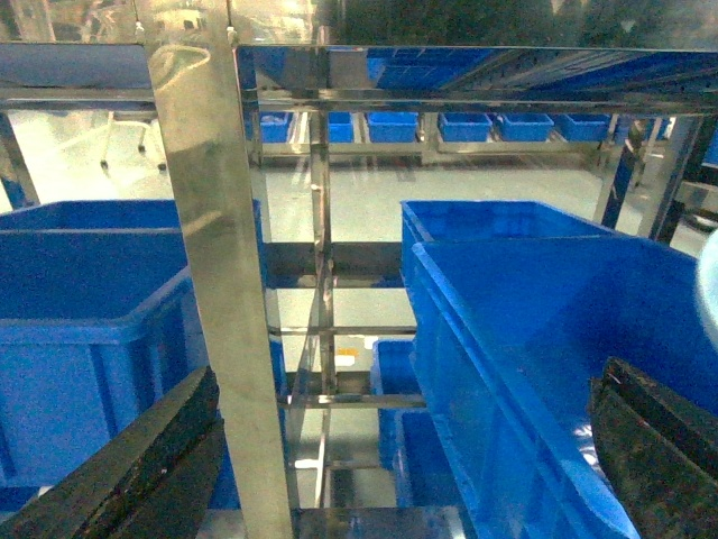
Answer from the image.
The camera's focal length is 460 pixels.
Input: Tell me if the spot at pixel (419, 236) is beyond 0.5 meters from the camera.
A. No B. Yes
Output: B. Yes
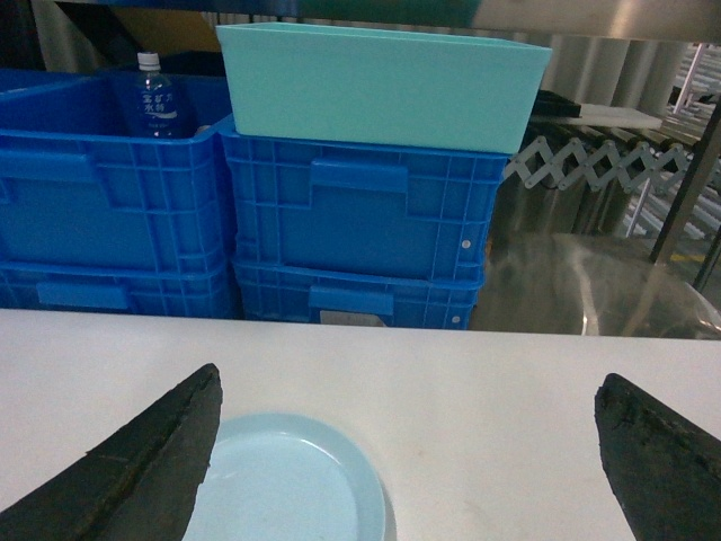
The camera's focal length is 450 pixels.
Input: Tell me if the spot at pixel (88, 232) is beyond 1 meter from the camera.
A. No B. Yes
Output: A. No
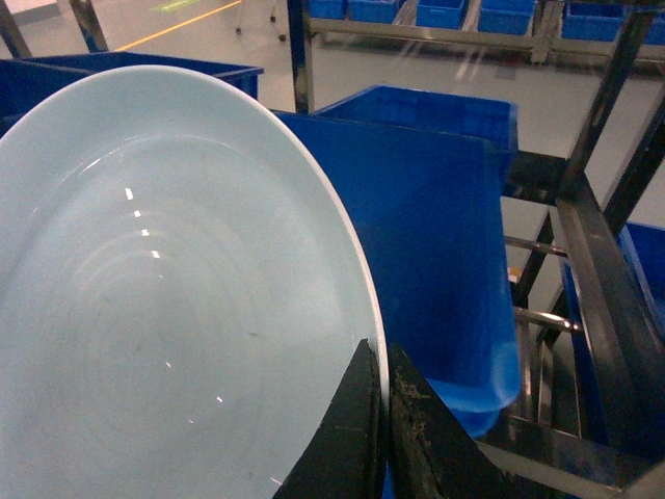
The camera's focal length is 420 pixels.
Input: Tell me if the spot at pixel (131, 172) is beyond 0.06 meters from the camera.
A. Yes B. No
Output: A. Yes
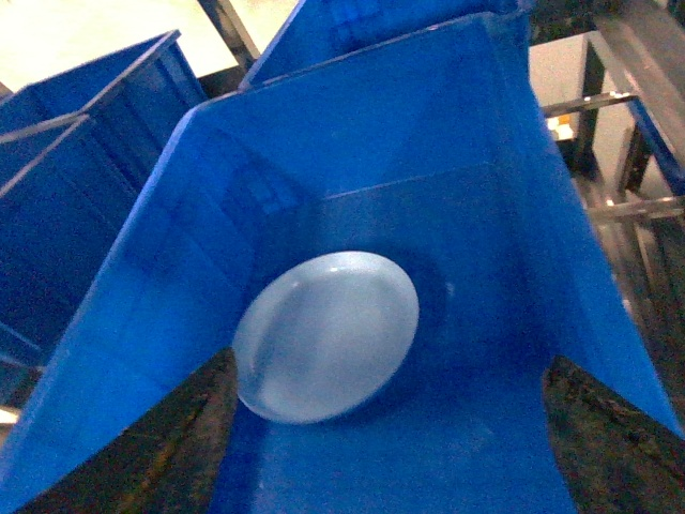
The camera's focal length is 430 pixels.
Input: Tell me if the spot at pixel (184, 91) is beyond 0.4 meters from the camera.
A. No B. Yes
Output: B. Yes
